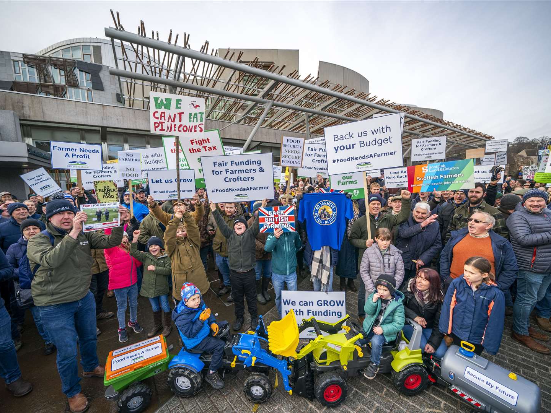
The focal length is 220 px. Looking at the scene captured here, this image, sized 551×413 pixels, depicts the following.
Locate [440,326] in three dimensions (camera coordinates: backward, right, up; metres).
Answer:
(-2.92, 2.18, -1.58)

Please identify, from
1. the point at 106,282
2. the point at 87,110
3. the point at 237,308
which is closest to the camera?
the point at 237,308

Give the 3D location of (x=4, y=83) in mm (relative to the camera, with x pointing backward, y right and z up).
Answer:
(-15441, -18484, 8413)

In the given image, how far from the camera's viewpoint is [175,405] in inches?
105

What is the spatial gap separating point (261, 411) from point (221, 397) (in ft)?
1.77

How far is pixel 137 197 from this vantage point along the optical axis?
7.11 metres

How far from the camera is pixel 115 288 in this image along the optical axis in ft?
12.3

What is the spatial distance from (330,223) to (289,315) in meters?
1.89

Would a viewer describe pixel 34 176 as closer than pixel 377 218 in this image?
No

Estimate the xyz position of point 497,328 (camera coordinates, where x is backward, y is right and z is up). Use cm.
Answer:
(-256, 258, -142)

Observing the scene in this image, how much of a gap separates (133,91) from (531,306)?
17.5 metres

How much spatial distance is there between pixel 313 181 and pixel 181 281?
14515 millimetres

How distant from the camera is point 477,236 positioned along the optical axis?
3.18 metres

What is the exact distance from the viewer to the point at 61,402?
2.82 meters

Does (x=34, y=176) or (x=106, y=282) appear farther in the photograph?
(x=34, y=176)

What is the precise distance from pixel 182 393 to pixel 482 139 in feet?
90.3

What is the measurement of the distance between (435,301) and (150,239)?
14.5ft

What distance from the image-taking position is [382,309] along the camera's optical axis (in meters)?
2.95

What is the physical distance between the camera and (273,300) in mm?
4938

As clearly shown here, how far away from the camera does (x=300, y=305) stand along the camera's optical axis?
365 centimetres

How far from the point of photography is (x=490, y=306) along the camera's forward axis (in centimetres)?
258

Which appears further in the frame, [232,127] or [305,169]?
[232,127]

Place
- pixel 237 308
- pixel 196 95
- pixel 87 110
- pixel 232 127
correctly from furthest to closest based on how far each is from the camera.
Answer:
pixel 232 127 → pixel 87 110 → pixel 196 95 → pixel 237 308
